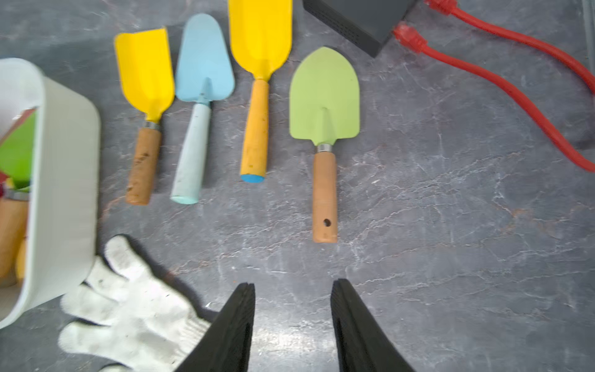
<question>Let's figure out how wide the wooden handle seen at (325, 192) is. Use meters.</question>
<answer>0.022 m</answer>
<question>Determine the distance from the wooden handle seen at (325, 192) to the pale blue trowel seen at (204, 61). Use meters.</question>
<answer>0.199 m</answer>
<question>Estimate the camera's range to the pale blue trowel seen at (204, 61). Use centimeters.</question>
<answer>24.3 cm</answer>
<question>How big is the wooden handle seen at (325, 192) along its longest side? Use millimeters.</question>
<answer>81 mm</answer>
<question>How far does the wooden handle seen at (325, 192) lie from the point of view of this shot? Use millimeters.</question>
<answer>196 mm</answer>
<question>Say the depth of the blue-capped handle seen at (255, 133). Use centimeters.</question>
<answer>21.1 cm</answer>
